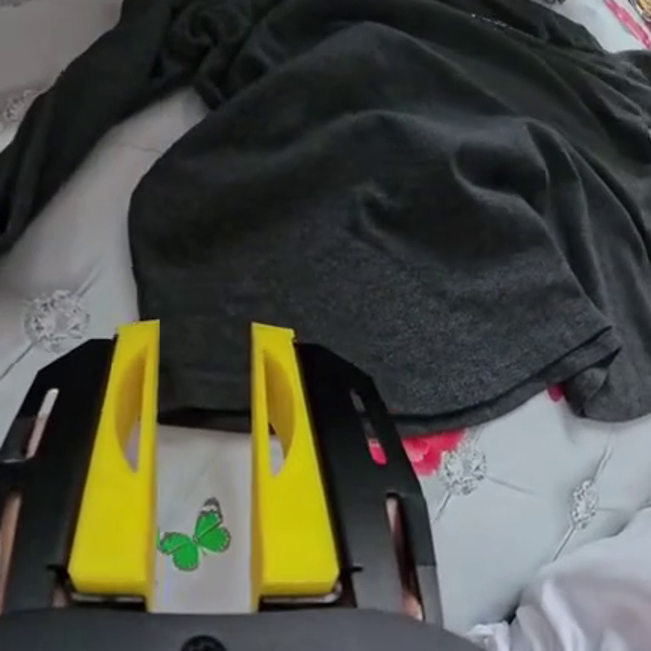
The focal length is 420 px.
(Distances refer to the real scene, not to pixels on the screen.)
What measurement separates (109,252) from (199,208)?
51 millimetres

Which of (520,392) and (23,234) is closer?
(23,234)

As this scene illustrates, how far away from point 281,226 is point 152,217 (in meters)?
0.067

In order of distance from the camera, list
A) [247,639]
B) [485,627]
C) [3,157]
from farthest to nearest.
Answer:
[485,627], [3,157], [247,639]

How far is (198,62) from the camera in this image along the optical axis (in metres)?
0.221

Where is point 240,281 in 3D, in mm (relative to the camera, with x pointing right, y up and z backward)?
(-42, 23, -209)

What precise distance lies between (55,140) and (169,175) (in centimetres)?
6.3

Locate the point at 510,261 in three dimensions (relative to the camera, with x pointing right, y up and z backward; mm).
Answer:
(116, 38, -254)

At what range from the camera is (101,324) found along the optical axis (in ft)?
0.590

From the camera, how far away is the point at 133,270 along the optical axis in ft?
0.627

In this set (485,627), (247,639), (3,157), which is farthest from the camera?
(485,627)

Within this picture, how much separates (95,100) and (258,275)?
131 millimetres

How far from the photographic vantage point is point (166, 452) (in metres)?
0.178

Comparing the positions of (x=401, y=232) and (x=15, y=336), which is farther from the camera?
(x=401, y=232)

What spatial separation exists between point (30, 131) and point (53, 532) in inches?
7.83

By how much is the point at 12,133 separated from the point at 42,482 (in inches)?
8.75

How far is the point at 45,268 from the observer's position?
175 millimetres

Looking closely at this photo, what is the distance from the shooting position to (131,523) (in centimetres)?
6.2

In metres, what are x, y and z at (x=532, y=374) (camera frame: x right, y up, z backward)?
(0.129, -0.029, -0.250)

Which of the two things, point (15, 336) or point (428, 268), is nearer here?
point (15, 336)

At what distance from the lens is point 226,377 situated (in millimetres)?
194

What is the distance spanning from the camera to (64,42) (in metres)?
0.204

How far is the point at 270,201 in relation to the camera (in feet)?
0.697
